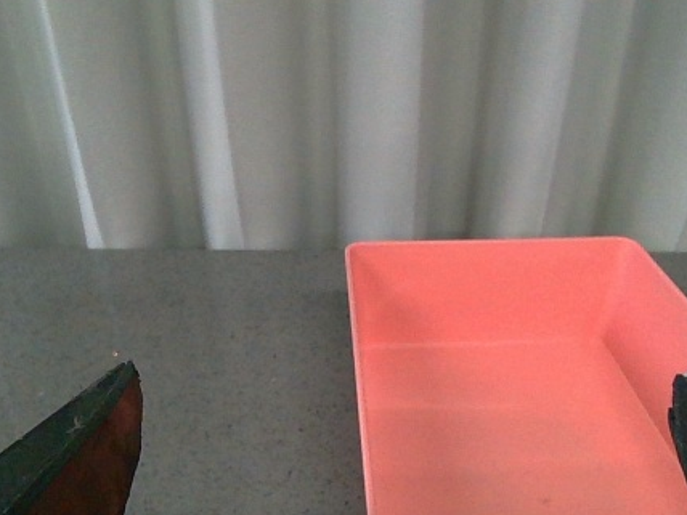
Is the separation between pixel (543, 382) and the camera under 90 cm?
Yep
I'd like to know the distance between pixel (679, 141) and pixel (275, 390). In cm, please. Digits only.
47.9
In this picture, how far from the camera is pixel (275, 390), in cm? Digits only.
53.4
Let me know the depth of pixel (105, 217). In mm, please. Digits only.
717
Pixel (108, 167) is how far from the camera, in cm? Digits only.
69.0
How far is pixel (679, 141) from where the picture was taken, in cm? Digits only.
65.2
